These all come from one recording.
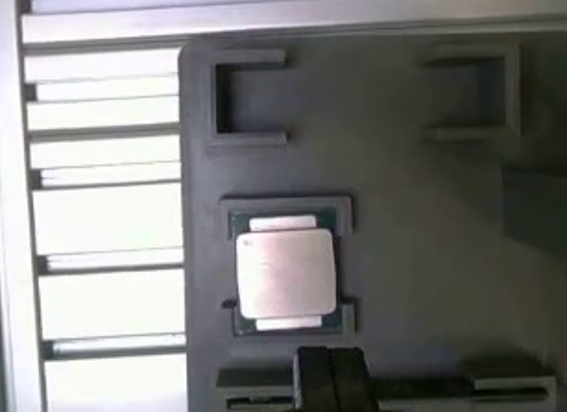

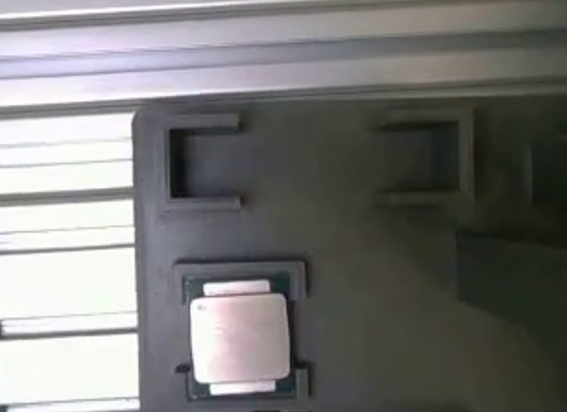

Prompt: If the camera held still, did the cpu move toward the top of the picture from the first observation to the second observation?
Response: no

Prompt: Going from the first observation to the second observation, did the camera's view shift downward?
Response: no

